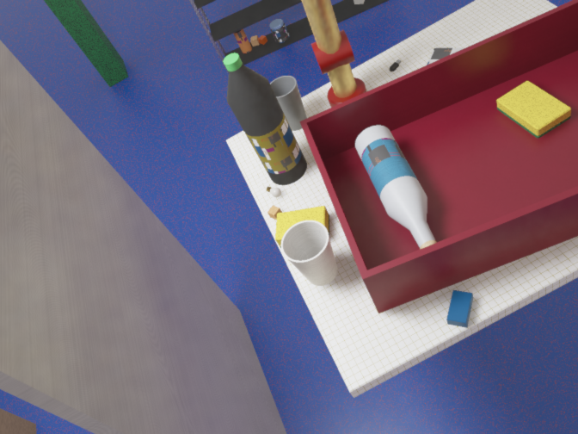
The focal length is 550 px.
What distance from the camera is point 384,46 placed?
7.943 feet

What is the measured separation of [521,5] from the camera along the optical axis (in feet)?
4.148

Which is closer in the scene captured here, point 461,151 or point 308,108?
point 461,151

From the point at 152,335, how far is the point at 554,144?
31.75 inches

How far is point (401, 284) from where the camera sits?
0.882 meters

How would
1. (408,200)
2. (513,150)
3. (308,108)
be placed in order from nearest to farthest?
1. (408,200)
2. (513,150)
3. (308,108)

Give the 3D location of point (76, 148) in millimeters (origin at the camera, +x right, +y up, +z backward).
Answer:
(-432, 139, -1099)

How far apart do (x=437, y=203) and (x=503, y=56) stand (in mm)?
336

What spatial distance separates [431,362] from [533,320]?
301 mm

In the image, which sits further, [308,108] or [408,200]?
[308,108]

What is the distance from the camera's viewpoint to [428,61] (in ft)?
4.005

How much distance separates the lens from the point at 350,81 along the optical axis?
120.6 cm

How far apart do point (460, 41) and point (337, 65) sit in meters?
0.321

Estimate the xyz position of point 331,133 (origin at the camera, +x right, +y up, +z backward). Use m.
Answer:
(0.088, 0.174, -1.132)

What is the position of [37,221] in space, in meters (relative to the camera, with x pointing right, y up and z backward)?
(-0.357, -0.007, -0.766)

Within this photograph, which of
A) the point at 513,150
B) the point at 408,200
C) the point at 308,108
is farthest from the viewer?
the point at 308,108

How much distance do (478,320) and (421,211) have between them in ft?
0.677

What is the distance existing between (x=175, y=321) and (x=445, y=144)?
0.658m

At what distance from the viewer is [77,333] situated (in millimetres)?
709

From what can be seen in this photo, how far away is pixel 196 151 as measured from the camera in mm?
2436

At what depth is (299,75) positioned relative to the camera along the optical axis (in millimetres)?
2504

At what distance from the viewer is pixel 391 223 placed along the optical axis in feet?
3.379
